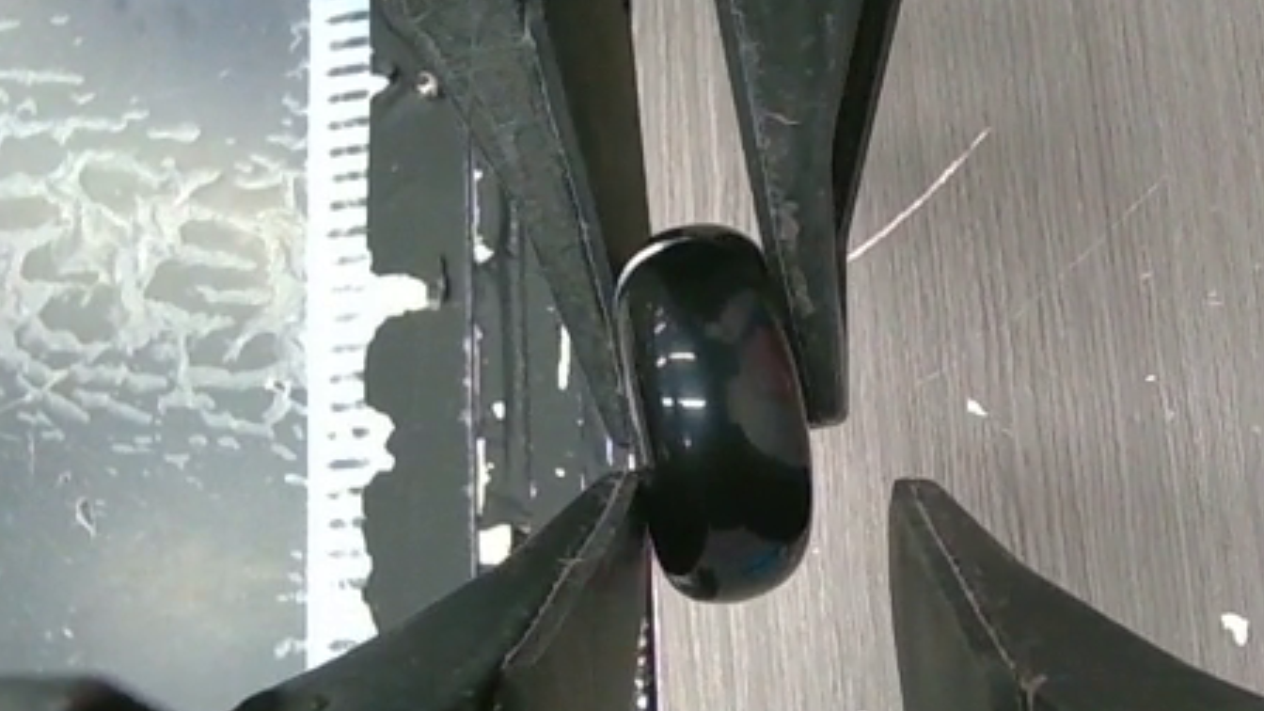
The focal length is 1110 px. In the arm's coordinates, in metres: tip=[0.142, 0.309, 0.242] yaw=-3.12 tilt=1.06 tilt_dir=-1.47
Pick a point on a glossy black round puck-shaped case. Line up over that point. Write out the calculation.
Glossy black round puck-shaped case: pixel (706, 351)
Spot straight below the gripper: (767, 498)
Offset right in the picture ~ -0.004 m
Offset up in the picture ~ 0.016 m
Picture right, in the arm's axes = (cos(yaw), sin(yaw)) = (cos(-3.12), sin(-3.12)) = (-1.000, -0.022)
Picture up, in the arm's axes = (-sin(yaw), cos(yaw)) = (0.022, -1.000)
Move = offset right * picture right + offset up * picture up = -0.004 * (-1.000, -0.022) + 0.016 * (0.022, -1.000) = (0.004, -0.016) m
Goal = tip + move = (0.142, 0.309) + (0.004, -0.016) = (0.146, 0.293) m
Length of the move = sqrt(0.004**2 + (-0.016)**2) = 0.016 m
Lined up before the move (within 0.02 m)? 0.016 < 0.02, so yes
